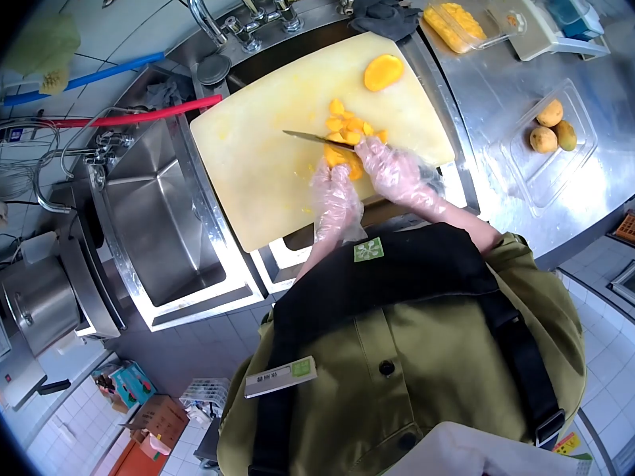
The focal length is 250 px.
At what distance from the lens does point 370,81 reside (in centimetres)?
37.8

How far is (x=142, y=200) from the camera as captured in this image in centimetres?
75.4

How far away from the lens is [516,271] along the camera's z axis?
0.751 ft

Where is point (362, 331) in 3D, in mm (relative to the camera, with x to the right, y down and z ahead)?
(39, 82, 201)

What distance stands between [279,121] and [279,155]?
0.225 feet

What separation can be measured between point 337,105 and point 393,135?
0.118m

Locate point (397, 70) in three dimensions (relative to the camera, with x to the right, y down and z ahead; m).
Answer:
(0.145, -0.320, 0.367)

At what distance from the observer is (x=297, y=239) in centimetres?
48.9

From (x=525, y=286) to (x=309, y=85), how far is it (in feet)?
1.578

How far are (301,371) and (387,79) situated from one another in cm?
47.2

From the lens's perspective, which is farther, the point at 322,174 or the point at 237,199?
the point at 237,199

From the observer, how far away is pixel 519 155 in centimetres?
36.6

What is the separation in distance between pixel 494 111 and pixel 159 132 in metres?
1.117

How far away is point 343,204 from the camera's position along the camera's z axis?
331 mm

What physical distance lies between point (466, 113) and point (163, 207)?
1002mm

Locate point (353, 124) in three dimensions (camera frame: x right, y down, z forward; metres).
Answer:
(0.062, -0.205, 0.404)

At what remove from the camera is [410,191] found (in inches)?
13.02

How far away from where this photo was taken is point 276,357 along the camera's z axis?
21.8cm

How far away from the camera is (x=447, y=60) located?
0.340 m
